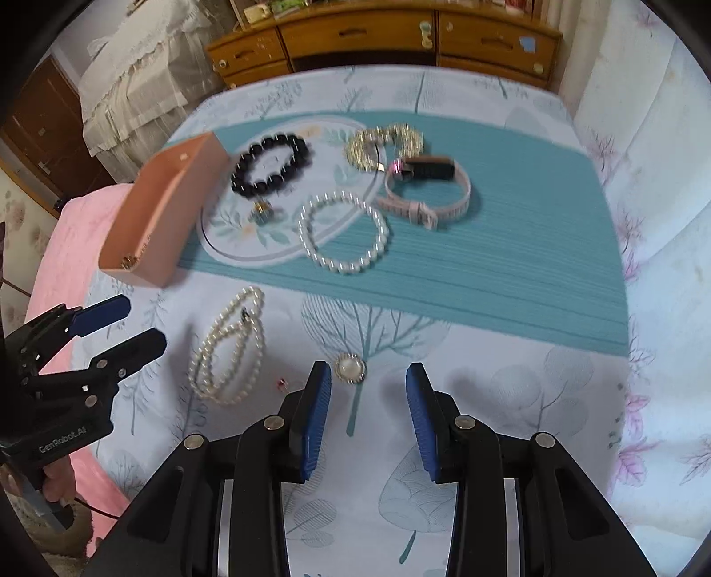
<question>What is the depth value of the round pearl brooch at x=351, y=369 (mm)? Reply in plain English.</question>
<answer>The camera's distance to the round pearl brooch at x=351, y=369 comes out to 183 mm.</answer>
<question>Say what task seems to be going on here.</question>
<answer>Grippers seem to be picking up jewelry from the table, perhaps to put it in the open box.</answer>
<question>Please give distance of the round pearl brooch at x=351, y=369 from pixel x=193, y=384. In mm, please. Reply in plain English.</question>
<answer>The 3D distance between the round pearl brooch at x=351, y=369 and pixel x=193, y=384 comes to 143 mm.</answer>
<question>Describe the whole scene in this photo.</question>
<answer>A table with a white and teal cover printed with trees and leaves holds several pieces of jewelry and an open pink box. Black gripper jaws with blue pads reach in from the bottom, and another gripper is visible at the left. Behind the table are a wooden piece of furniture with drawers and a pale floral curtain or cloth.</answer>
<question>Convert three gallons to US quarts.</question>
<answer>12 quarts</answer>
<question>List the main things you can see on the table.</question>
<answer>There is an open pink box, a black beaded bracelet, a white pearl bracelet, a pearl strand, a sparkly gold-toned bracelet, a pink-banded wrist device and a few small ornaments.</answer>
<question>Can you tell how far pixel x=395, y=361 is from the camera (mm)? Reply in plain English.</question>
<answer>The camera is separated from pixel x=395, y=361 by 180 mm.</answer>
